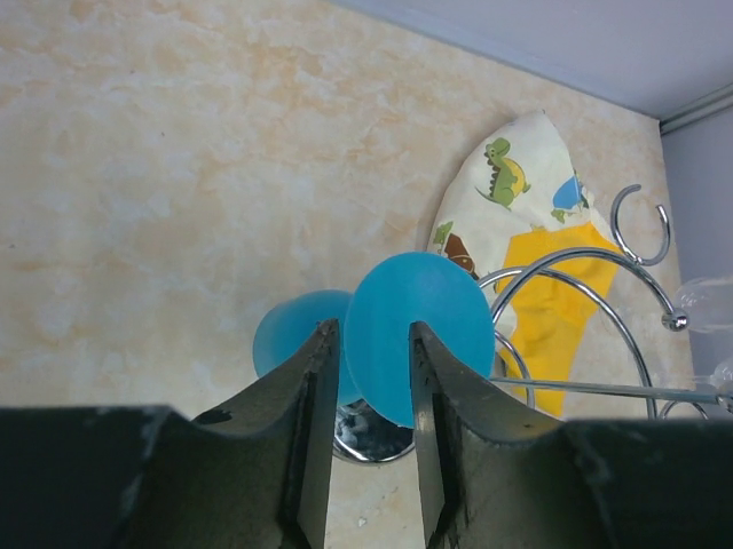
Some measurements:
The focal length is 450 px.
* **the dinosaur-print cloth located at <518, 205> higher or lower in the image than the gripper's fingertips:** higher
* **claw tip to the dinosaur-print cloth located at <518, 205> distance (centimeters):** 41.4
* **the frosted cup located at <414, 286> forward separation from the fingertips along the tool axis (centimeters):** 3.8
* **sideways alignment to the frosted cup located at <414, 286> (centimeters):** right by 1.6
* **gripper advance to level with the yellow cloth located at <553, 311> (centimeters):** 22.3
